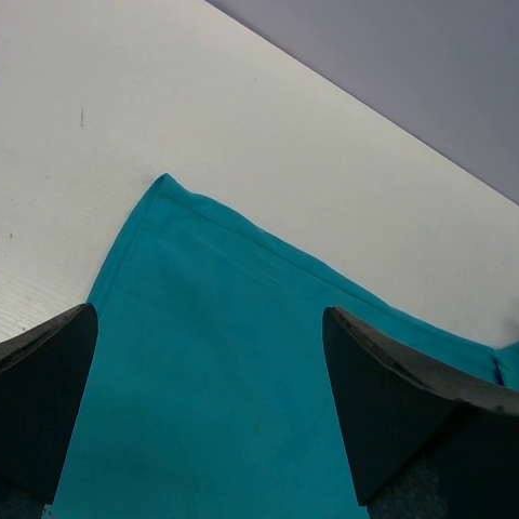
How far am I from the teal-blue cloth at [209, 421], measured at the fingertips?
202 mm.
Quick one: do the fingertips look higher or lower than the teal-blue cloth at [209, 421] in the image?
Higher.
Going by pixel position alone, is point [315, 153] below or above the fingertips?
Above.
